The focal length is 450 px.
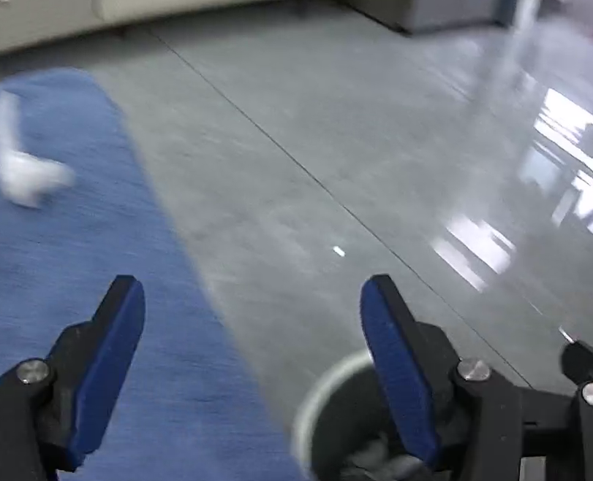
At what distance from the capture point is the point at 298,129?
1.186 meters

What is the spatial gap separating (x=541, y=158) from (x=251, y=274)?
3.433 ft

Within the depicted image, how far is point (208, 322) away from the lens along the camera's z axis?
244 mm

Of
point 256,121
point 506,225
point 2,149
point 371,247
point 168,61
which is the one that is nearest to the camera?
point 2,149

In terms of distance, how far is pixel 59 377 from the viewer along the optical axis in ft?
0.242

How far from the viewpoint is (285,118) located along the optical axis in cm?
121.4

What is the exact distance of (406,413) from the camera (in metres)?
0.086

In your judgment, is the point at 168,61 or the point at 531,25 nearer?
the point at 168,61

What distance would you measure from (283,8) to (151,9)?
70.3 cm

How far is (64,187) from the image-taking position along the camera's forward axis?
287 mm

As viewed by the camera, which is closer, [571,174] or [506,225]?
[506,225]

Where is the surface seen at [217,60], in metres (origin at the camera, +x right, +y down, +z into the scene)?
(-0.259, -0.593, 1.386)

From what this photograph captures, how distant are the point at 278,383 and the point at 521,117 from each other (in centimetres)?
133.1

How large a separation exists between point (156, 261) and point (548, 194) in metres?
1.242

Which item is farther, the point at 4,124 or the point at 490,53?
the point at 490,53

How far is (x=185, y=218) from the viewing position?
0.914 m

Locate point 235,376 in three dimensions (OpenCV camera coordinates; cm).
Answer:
(-3.0, 7.2, 22.5)

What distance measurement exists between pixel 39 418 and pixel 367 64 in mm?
1647

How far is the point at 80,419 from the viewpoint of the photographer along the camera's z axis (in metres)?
0.069

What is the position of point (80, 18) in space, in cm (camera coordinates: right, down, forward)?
(-68.9, -69.5, 118.6)

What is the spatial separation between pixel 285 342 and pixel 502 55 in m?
1.836

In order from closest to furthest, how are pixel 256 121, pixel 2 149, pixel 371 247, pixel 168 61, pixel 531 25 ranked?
1. pixel 2 149
2. pixel 371 247
3. pixel 256 121
4. pixel 168 61
5. pixel 531 25

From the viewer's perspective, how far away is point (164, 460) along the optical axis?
0.188m
